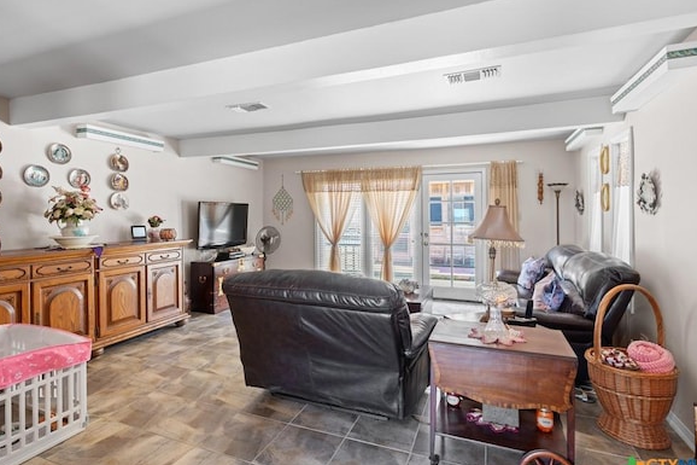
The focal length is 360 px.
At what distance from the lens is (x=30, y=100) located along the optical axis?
2.99 meters

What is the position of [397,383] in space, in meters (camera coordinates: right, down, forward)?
(0.28, 0.87, 2.08)

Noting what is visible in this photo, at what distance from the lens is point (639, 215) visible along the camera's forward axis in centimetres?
281

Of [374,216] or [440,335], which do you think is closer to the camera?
[440,335]

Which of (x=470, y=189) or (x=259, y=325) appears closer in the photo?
(x=259, y=325)

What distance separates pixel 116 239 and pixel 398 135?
11.0 feet

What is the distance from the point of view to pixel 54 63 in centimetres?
242

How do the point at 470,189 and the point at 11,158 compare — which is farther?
the point at 470,189

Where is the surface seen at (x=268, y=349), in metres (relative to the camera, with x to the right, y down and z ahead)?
(-0.53, 0.76, 2.34)

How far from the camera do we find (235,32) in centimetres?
200

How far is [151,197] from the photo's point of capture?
441 centimetres

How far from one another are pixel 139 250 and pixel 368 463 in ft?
10.0

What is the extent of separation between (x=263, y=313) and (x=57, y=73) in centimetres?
232

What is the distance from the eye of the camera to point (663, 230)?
95.5 inches

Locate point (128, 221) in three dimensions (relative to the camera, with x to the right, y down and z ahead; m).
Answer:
(-2.58, -0.13, 4.15)

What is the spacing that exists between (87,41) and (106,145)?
213 centimetres

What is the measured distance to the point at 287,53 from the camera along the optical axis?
82.4 inches

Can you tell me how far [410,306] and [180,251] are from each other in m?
2.75

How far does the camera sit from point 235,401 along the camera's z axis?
2.48m

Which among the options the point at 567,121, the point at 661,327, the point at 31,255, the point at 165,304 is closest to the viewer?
the point at 661,327

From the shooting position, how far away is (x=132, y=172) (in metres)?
4.19

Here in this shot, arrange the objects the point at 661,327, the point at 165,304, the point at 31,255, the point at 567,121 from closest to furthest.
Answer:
the point at 661,327
the point at 31,255
the point at 567,121
the point at 165,304

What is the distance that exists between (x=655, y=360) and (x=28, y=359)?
340 centimetres
